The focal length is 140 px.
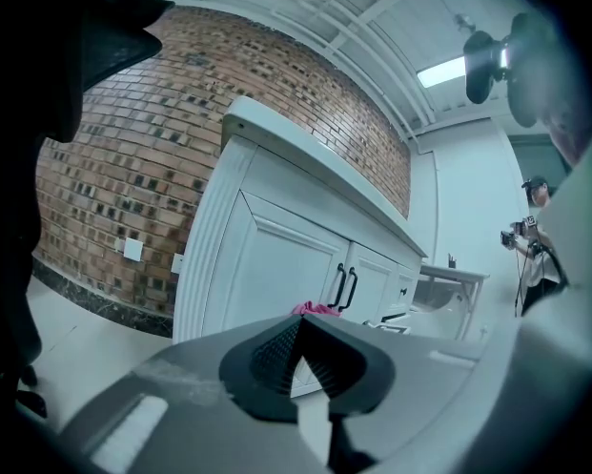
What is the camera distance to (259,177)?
0.239 metres

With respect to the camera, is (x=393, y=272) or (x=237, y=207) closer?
(x=237, y=207)

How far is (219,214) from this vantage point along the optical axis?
21.1 cm

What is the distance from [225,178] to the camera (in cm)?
21.1

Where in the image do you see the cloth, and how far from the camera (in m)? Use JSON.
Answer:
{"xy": [313, 308], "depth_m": 0.294}

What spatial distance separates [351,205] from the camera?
348 millimetres

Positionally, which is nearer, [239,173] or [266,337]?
[266,337]

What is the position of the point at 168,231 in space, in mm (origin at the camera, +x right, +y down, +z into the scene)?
(-544, -26, 495)

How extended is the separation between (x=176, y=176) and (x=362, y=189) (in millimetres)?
717

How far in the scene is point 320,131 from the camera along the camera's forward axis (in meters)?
0.850

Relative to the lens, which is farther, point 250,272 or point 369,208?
point 369,208

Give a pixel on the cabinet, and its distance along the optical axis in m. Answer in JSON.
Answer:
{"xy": [264, 271], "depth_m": 0.254}

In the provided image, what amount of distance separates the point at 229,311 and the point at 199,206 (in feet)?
0.600

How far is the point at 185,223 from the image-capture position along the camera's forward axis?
530 millimetres

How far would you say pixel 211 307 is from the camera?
8.16 inches

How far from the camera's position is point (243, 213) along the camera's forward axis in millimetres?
229

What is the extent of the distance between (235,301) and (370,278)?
0.380 metres

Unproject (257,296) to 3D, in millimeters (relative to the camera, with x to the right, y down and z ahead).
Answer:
(-70, 109, 249)

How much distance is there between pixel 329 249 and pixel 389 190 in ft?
4.606
